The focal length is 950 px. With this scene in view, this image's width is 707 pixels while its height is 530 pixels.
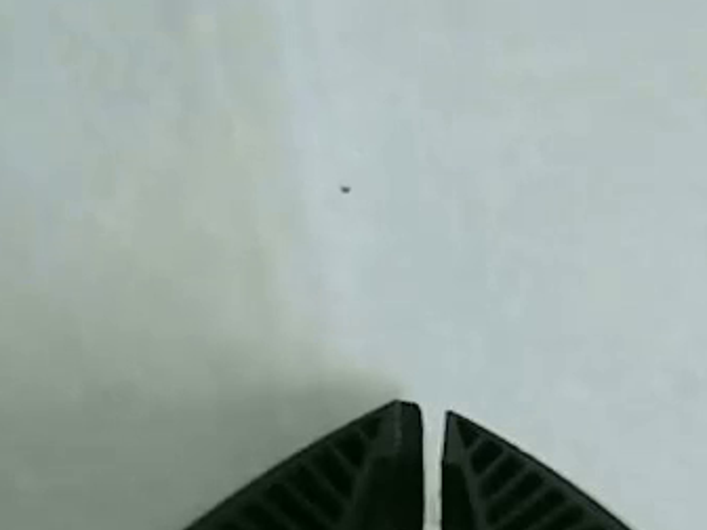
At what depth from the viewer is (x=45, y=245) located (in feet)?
0.407

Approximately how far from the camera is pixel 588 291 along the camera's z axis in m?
0.131

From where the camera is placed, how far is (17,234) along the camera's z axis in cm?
12.4

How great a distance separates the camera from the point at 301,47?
0.418ft

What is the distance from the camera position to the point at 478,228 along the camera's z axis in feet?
0.425

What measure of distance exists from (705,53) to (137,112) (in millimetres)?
79

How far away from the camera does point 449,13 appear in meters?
0.129

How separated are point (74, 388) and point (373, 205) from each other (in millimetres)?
44

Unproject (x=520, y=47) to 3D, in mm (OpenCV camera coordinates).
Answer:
(23, -30, 130)

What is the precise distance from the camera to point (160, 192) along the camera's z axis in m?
0.125

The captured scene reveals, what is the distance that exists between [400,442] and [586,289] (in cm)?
3.6

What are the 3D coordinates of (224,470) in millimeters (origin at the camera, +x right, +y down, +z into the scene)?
(-17, 27, 126)

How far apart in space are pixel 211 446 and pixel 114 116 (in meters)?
0.044

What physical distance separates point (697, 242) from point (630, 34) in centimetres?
3.1

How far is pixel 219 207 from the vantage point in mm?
126

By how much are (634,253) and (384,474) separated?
1.95 inches

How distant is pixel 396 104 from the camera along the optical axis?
12.9 cm

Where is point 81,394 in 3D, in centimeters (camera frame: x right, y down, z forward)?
(-3.4, 1.6, 12.5)
